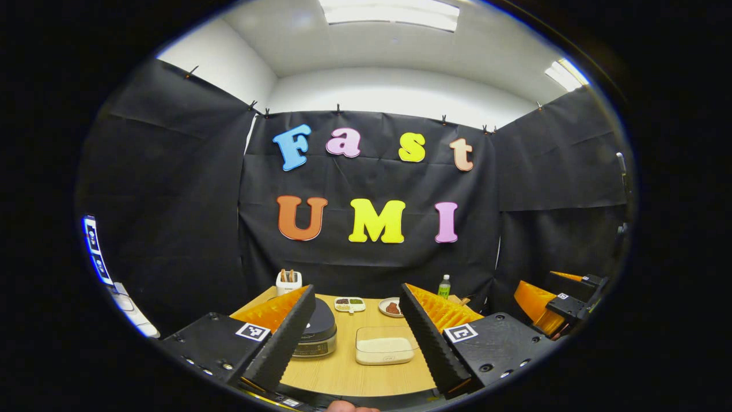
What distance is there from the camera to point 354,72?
1315 mm

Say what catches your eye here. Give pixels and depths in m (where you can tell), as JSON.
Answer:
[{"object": "white chopstick holder", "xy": [289, 281]}, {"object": "plate", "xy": [383, 307], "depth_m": 0.766}, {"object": "green bottle", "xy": [444, 286], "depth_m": 0.745}, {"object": "small divided dish", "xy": [349, 303], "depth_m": 0.785}, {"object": "wooden worktop", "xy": [343, 370]}]

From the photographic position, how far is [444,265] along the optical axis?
0.984m

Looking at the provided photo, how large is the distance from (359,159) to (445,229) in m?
0.707

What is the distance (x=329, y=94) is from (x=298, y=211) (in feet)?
3.701

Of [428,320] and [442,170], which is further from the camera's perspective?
[442,170]

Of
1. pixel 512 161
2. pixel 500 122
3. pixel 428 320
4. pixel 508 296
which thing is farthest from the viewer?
pixel 500 122

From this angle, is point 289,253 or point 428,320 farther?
point 289,253

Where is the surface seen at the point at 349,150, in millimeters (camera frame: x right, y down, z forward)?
(-101, -398, 1103)

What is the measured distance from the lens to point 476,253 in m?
0.944

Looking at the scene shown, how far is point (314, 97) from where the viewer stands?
1.247 meters

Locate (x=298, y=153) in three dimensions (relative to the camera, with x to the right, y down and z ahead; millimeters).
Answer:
(-430, -382, 1079)

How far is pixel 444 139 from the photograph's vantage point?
1.098 m

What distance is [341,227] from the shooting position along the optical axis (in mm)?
1058

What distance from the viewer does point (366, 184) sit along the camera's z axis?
3.570 feet

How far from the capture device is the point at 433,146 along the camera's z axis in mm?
1111

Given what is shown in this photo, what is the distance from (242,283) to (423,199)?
52.17 inches

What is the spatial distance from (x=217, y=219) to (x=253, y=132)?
0.735 m
